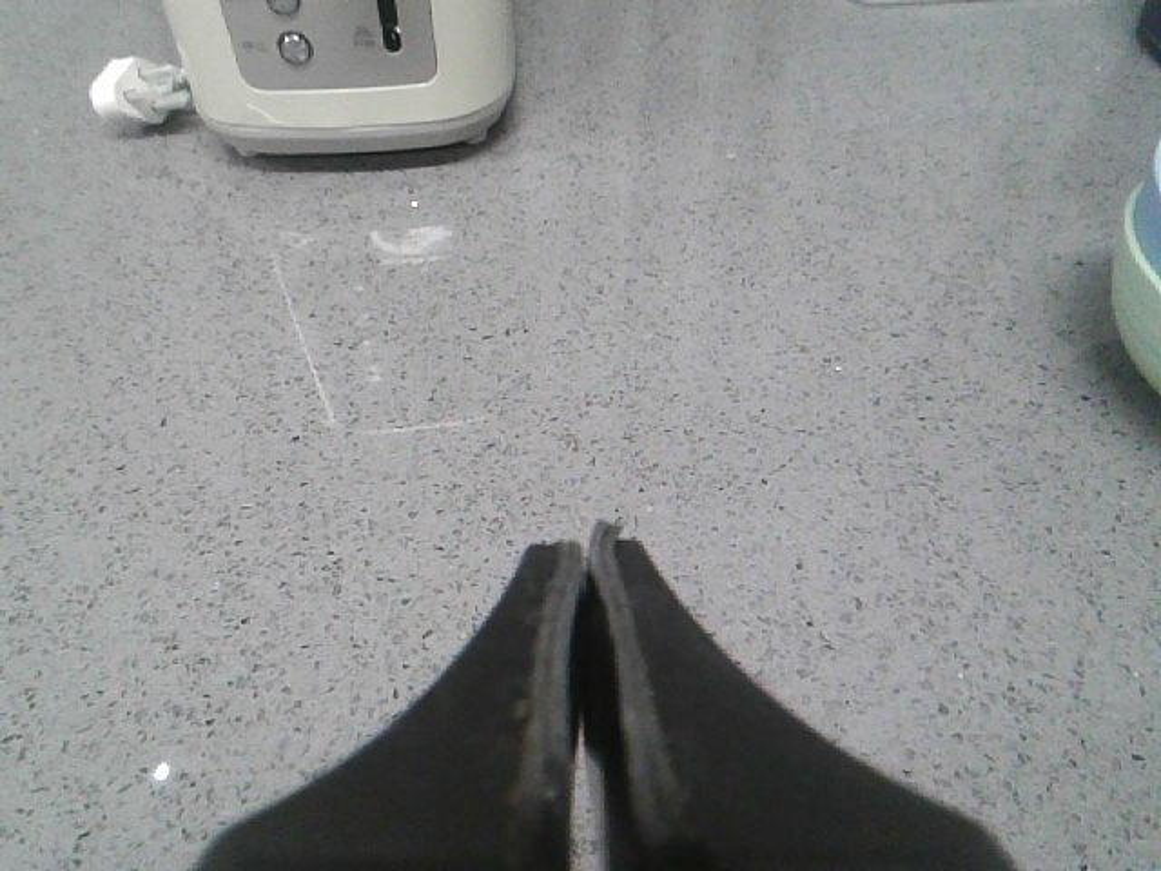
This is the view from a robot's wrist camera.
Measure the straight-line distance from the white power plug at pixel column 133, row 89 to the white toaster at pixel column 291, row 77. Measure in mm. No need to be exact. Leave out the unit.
104
